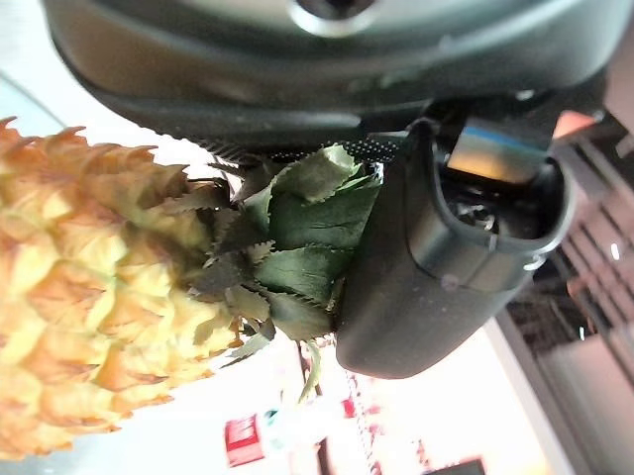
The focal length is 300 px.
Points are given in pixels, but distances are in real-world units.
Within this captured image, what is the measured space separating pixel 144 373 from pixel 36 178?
0.206 ft

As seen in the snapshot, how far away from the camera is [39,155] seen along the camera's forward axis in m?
0.092

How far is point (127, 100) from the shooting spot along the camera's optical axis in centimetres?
5.3

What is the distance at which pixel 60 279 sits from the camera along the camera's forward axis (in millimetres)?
77

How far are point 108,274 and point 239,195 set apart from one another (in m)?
0.041

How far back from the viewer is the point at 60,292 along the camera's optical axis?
3.02 inches

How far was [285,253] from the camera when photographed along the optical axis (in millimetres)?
83

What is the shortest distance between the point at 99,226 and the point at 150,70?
0.053 metres

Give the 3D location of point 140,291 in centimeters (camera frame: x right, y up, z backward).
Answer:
(-5.4, -1.2, -8.5)

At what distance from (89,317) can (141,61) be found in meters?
0.067

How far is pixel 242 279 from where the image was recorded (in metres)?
0.087

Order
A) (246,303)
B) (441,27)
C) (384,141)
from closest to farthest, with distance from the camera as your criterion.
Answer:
1. (441,27)
2. (384,141)
3. (246,303)

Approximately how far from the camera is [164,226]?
9.0cm

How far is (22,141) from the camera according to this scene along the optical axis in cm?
9.4

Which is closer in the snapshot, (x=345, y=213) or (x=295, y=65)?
(x=295, y=65)

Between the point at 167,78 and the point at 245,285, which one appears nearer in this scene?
the point at 167,78

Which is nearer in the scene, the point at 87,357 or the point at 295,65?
the point at 295,65

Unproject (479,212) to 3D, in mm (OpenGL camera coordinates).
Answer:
(26, 7, -53)

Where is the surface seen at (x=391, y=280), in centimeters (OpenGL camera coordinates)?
(1.2, -0.6, -6.2)

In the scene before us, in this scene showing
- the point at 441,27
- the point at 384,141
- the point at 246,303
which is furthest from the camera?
the point at 246,303

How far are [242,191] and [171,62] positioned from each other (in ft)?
0.147

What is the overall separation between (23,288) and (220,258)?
4.7 centimetres

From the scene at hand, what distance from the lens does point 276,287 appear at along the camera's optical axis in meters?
0.087
